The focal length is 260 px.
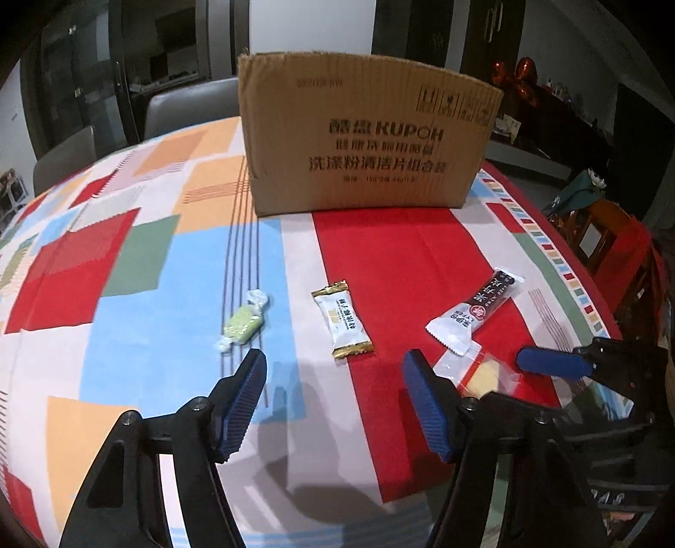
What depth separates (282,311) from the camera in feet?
0.580

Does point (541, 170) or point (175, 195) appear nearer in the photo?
point (175, 195)

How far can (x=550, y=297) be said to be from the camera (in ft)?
0.649

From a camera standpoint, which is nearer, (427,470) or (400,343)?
(427,470)

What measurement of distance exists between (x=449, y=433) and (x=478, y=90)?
0.250m

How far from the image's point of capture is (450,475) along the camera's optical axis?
0.111 metres

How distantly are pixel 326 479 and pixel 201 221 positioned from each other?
0.251m

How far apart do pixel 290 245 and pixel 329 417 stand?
0.142 m

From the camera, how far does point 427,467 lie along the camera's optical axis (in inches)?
4.54

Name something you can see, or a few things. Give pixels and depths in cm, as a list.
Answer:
- long dark-and-white bar (479, 305): 16.7 cm
- white-and-gold packet (343, 319): 16.4 cm
- table (127, 295): 17.4 cm
- cardboard box (367, 130): 18.2 cm
- green twist-wrapped candy (244, 322): 15.8 cm

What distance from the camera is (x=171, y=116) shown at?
470 mm

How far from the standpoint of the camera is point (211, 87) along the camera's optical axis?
464 mm

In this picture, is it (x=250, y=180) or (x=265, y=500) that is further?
(x=250, y=180)

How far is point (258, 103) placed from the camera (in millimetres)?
147

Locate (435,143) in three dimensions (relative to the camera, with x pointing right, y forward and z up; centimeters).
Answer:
(9.1, 19.7, 13.0)

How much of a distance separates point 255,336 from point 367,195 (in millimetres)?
166

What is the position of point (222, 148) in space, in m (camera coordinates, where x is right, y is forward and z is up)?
(-0.187, 0.361, 0.232)

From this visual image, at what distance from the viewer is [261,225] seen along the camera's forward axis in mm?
232
